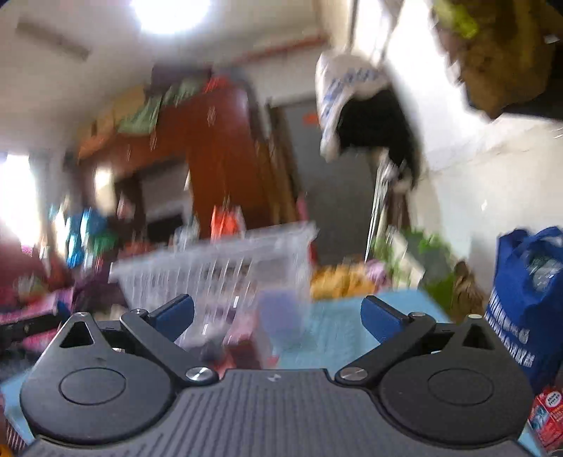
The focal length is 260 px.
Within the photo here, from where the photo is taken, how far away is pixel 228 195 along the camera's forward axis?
253.9cm

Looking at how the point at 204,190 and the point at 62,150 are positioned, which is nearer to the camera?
the point at 204,190

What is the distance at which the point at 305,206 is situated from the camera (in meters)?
2.706

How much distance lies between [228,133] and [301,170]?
841mm

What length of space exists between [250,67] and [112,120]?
6.486 feet

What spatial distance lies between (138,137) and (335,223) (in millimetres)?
2509

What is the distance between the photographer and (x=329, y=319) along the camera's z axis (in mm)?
310

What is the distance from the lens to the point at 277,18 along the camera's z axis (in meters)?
2.264

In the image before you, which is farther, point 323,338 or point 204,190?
point 204,190

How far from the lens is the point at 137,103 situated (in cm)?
267.0

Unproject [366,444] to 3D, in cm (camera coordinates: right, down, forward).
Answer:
(1.7, 4.0, 3.6)

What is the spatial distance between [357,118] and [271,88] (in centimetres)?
210.5

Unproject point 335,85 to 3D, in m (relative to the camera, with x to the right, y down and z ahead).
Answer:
(0.283, -0.734, 1.122)

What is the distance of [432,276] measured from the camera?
0.632m

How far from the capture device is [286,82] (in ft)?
9.140

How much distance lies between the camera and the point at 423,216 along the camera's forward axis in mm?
1227

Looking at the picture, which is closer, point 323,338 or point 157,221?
point 323,338

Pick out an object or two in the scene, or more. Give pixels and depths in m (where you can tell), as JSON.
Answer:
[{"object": "table", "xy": [338, 330], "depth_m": 0.275}, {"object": "blue shopping bag", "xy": [528, 299]}, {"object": "basket", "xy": [211, 267], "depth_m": 0.272}, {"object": "red-white carton", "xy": [549, 415]}]
